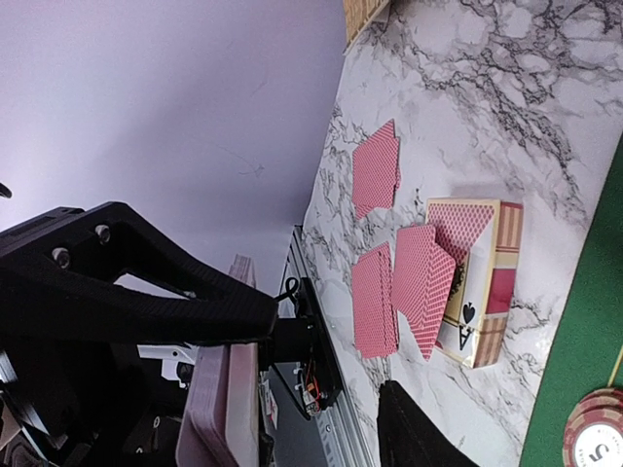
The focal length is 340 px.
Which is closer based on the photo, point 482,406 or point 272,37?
point 482,406

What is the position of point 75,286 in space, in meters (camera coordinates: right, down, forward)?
(-0.056, 0.014, 0.069)

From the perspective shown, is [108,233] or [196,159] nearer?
[108,233]

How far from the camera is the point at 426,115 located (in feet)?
0.789

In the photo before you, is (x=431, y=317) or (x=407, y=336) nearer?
(x=431, y=317)

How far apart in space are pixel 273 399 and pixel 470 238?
0.669 metres

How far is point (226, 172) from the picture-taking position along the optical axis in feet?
1.733

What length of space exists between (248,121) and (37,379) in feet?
1.512

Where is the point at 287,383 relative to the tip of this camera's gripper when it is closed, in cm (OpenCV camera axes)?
(-2.8, 20.8, 43.8)

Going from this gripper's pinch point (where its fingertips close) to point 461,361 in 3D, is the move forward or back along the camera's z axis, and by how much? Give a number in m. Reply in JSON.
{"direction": "forward", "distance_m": 0.067}

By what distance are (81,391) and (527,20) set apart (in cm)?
28.4

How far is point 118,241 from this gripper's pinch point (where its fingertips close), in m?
0.082

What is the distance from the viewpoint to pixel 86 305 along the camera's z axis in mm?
68

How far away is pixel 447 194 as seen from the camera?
217 millimetres

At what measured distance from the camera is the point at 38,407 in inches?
2.96

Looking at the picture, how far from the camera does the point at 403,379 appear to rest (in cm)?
24.6

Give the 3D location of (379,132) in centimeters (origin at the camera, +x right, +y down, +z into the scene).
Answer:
(7.4, -9.6, 31.2)

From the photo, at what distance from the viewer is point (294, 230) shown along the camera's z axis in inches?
24.29

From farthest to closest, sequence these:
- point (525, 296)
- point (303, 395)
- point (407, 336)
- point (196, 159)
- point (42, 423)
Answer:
point (196, 159), point (303, 395), point (407, 336), point (525, 296), point (42, 423)

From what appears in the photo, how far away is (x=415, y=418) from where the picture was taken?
2.74 inches

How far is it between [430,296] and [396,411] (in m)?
0.121

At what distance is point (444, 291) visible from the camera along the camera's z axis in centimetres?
16.5

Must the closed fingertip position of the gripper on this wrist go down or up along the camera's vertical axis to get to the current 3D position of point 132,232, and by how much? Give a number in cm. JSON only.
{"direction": "up", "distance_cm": 5.2}

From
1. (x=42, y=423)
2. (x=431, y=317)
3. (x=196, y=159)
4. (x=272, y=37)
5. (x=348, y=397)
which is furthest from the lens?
(x=196, y=159)

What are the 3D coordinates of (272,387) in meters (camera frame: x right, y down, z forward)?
(-0.071, 0.354, 0.702)

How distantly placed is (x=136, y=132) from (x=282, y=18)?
27.4cm

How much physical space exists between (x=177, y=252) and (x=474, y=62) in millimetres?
212
